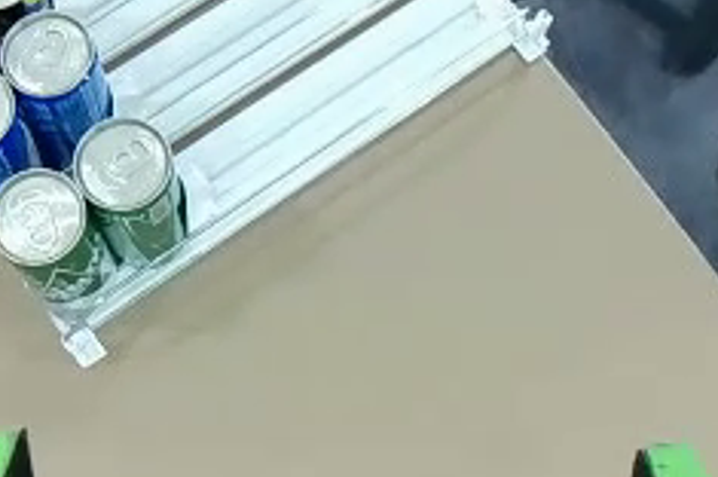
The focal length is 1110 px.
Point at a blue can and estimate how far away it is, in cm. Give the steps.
Location: (53, 68)
Edges: (19, 103), (102, 71)
Size in the image = sqrt((102 - 19)**2 + (103 - 71)**2) = 89 px
True size ~ 4.8 cm
Distance = focal length * true size / size in the image = 1110 * 4.8 / 89 = 59.9 cm
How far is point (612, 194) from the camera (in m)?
0.72
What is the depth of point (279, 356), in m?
0.68
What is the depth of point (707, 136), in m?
1.70
